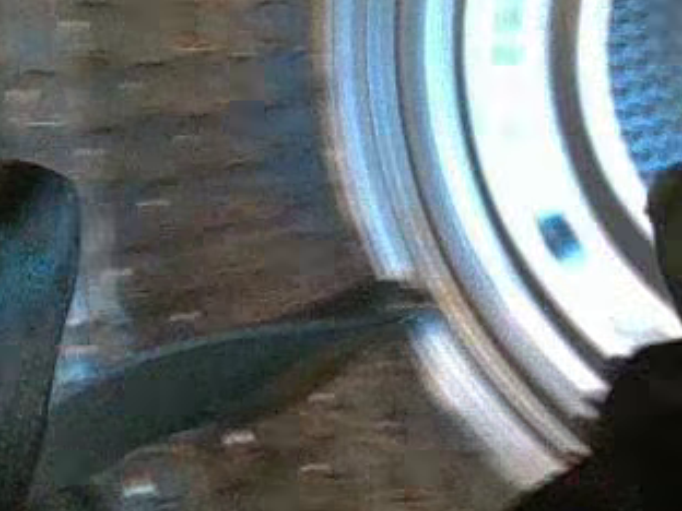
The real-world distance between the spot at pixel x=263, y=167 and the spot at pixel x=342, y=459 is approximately 16.9 cm.
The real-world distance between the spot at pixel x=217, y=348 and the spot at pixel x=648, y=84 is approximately 29.9 cm.
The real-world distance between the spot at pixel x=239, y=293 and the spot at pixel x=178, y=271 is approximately 3.9 cm.
